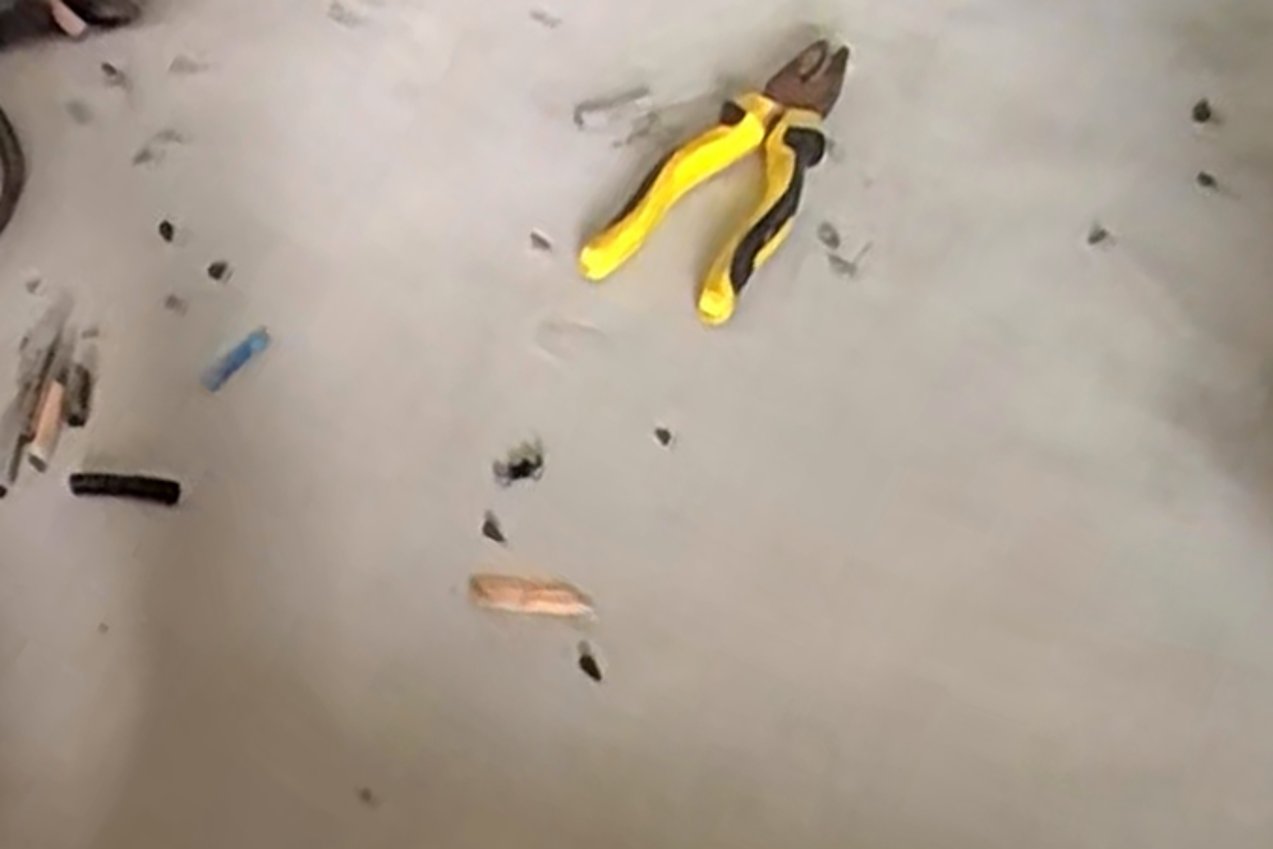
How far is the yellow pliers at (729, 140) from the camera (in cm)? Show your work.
Edges: (819, 38), (599, 280)
Real size across the view ~ 14.8 cm
Size in pixels = sqrt((819 - 599)**2 + (280 - 38)**2) = 327 px
Focal length ~ 1480 px
Depth = focal length * real size / size in pixels = 1480 * 14.8 / 327 = 67.0 cm
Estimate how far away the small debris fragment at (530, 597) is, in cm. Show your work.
Edges: (469, 590), (592, 605)
Real size across the view ~ 4.4 cm
Size in pixels = sqrt((592 - 469)**2 + (605 - 590)**2) = 124 px
Depth = focal length * real size / size in pixels = 1480 * 4.4 / 124 = 52.5 cm
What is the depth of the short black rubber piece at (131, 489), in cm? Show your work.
Edges: (67, 481), (181, 493)
Real size across the view ~ 4.3 cm
Size in pixels = sqrt((181 - 67)**2 + (493 - 481)**2) = 115 px
Depth = focal length * real size / size in pixels = 1480 * 4.3 / 115 = 55.3 cm
